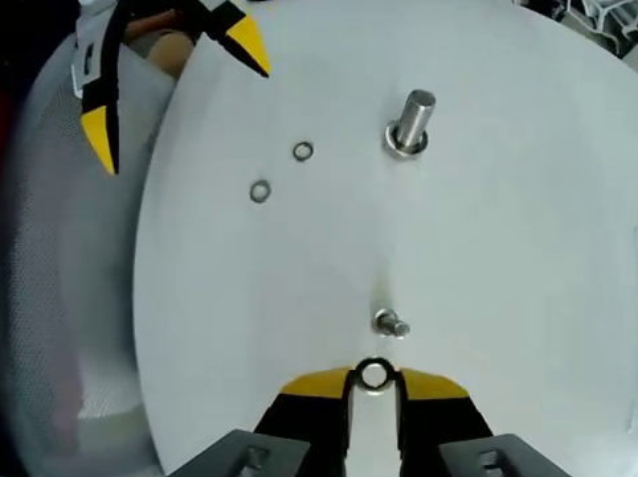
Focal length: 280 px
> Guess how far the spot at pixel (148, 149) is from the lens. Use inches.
9.9
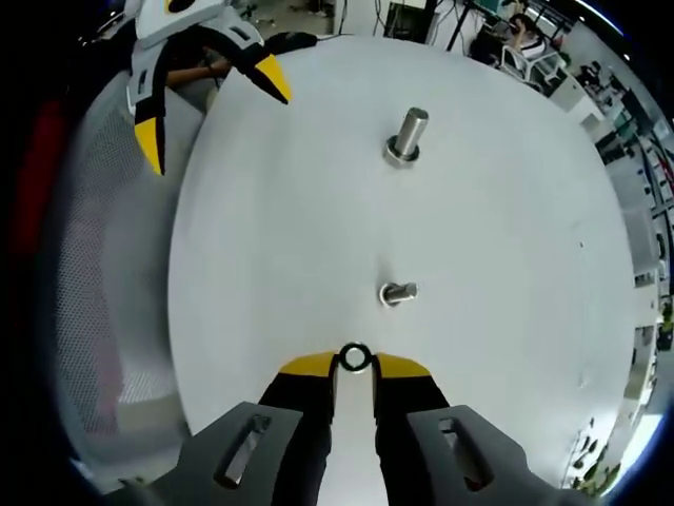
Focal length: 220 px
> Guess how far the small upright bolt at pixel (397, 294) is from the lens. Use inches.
6.0
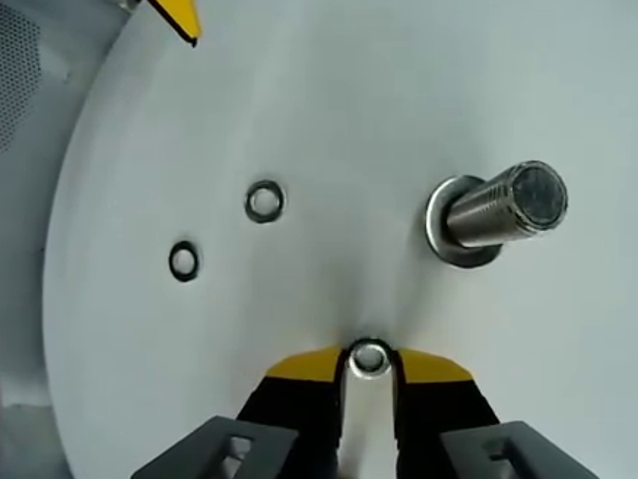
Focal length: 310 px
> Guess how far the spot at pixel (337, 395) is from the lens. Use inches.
3.2
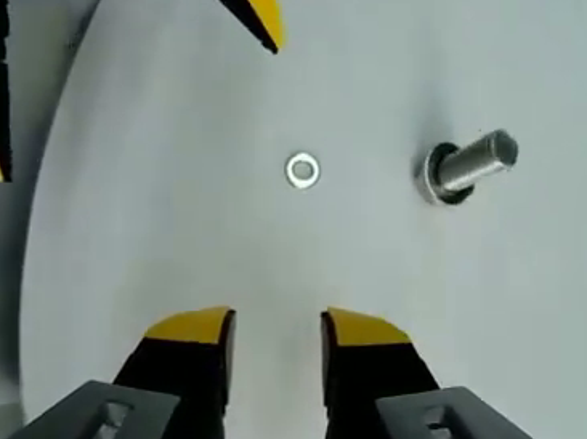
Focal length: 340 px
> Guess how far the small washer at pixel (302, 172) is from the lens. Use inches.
7.3
